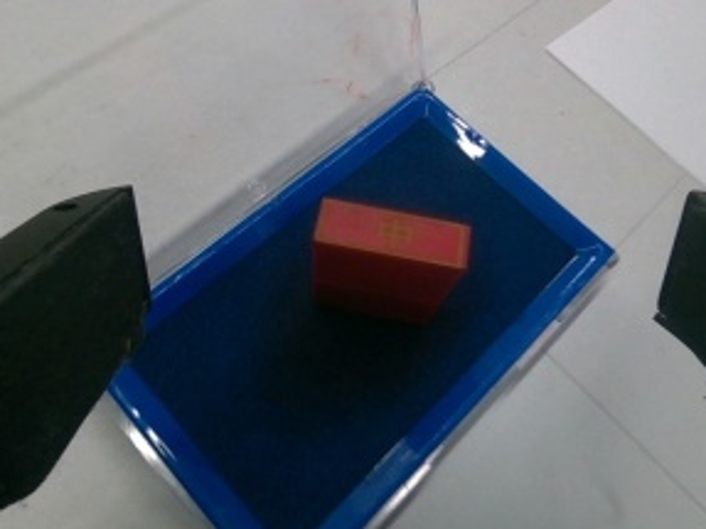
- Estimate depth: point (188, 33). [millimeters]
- 200 millimeters.
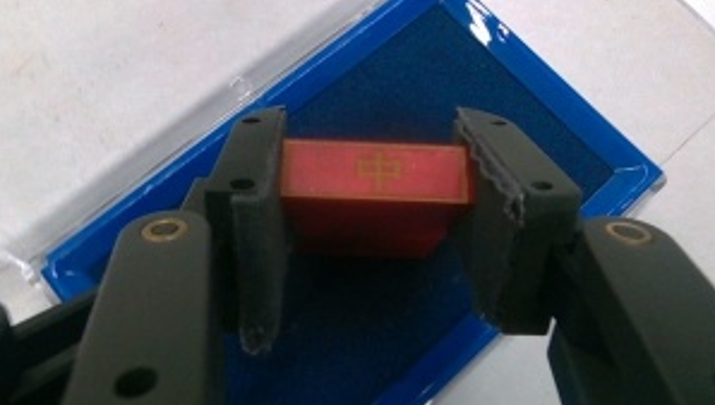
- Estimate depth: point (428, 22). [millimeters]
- 144 millimeters.
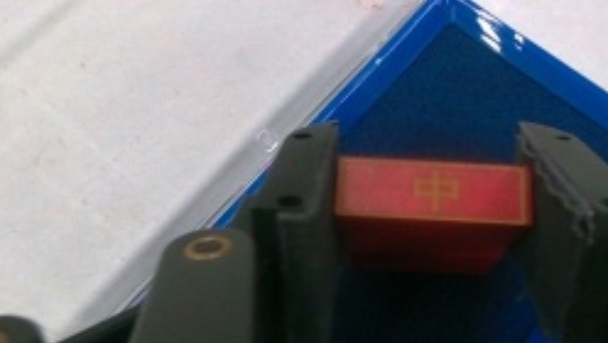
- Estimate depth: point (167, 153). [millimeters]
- 161 millimeters.
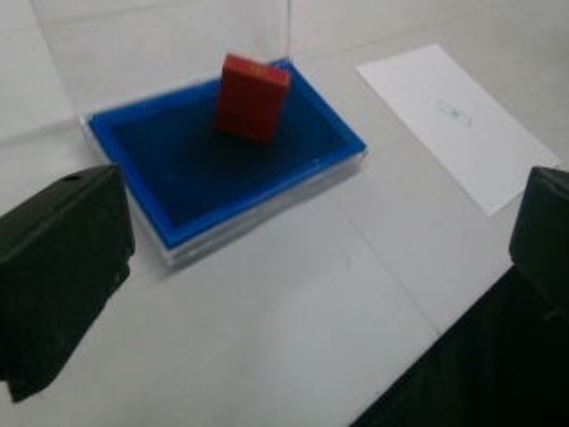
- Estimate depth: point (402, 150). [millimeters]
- 265 millimeters.
